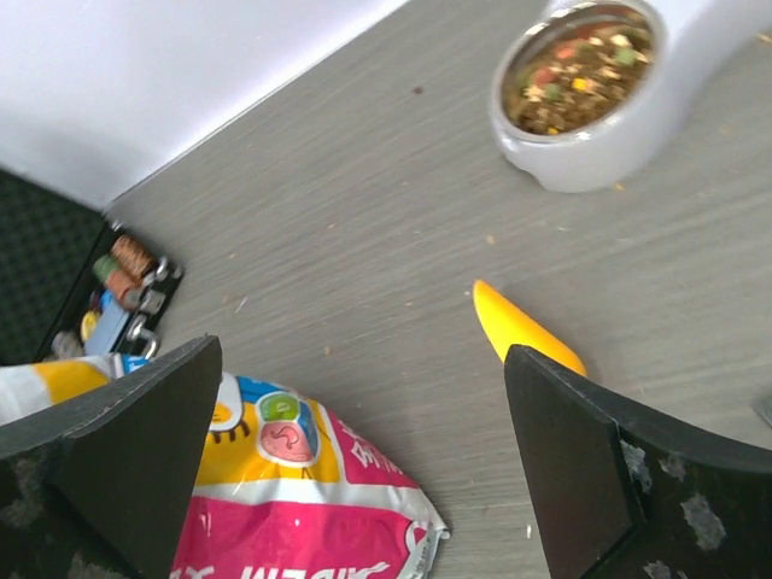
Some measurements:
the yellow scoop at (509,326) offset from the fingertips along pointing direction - 0.131 m
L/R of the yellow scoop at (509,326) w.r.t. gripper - Right
